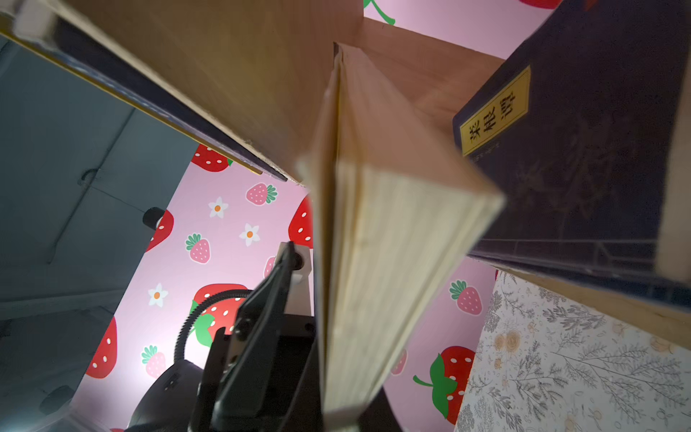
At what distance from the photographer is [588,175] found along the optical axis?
0.10m

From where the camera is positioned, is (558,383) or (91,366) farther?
(91,366)

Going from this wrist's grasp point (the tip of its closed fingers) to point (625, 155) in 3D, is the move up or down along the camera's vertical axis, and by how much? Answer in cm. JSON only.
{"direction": "up", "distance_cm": 6.9}

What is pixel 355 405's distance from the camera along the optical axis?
0.06 metres

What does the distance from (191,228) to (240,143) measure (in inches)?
27.25

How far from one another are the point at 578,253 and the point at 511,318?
0.50 m

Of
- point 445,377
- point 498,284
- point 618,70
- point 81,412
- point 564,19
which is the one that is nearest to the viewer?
point 618,70

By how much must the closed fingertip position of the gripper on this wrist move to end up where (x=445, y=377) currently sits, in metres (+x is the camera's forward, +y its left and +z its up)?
(0.526, -0.267, -0.349)

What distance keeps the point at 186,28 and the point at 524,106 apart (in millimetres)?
187

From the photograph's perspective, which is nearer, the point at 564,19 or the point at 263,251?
the point at 564,19

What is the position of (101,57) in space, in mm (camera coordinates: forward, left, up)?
(86, 86, 51)

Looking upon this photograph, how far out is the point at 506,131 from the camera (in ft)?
0.56

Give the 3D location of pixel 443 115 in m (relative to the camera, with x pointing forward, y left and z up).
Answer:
(0.269, -0.114, 0.100)

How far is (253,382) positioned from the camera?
0.424 feet

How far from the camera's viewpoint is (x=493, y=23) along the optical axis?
36.4 centimetres

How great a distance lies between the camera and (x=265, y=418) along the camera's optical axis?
0.421 ft

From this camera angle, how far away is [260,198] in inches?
29.40

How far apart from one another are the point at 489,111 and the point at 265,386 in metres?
0.24

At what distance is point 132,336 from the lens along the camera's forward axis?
0.70m

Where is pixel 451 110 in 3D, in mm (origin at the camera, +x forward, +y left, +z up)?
(268, -122, 104)

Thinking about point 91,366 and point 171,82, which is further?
point 91,366

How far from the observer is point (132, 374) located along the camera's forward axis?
2.223 ft

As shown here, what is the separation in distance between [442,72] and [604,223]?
242mm

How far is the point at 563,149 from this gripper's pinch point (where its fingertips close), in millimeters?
135

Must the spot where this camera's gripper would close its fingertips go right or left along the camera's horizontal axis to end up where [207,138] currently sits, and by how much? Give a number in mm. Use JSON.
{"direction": "left", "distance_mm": 84}

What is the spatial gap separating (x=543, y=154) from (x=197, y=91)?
178mm

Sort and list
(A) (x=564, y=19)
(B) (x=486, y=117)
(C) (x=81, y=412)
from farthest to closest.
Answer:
1. (C) (x=81, y=412)
2. (B) (x=486, y=117)
3. (A) (x=564, y=19)
